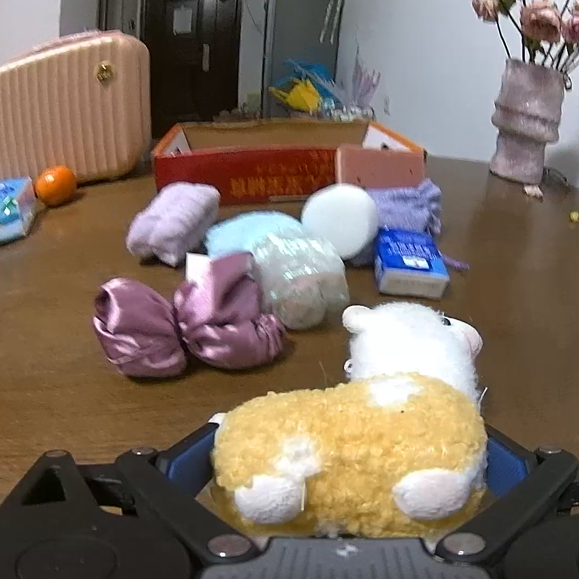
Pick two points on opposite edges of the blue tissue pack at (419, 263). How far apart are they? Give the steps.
Actual size ~ 5.6 cm
Edges: (374, 260), (445, 266)
Apparent size = sqrt((445 - 374)**2 + (266 - 260)**2) = 71 px
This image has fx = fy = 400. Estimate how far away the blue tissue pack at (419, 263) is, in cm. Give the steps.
Depth = focal length * actual size / apparent size = 400 * 5.6 / 71 = 31.5 cm
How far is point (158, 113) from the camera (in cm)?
381.0
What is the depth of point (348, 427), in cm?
11.4
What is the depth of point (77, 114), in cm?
42.6
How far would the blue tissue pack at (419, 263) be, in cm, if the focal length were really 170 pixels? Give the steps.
Depth = focal length * actual size / apparent size = 170 * 5.6 / 71 = 13.4 cm
